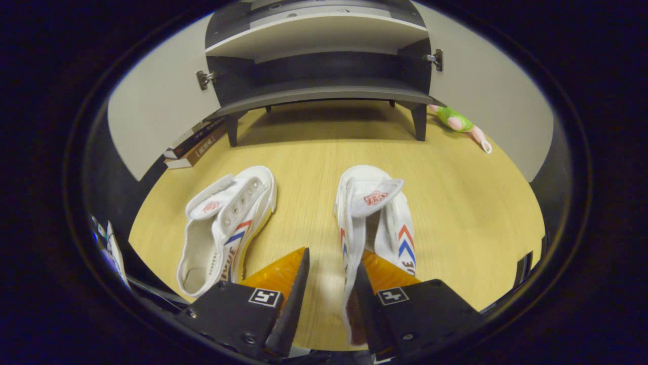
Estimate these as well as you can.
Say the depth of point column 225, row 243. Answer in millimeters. 125
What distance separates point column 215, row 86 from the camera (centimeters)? 23
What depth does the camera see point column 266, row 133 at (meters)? 0.39
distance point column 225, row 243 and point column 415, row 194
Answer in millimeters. 253
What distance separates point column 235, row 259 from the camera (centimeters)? 14
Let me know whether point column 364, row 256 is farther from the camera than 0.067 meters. Yes.
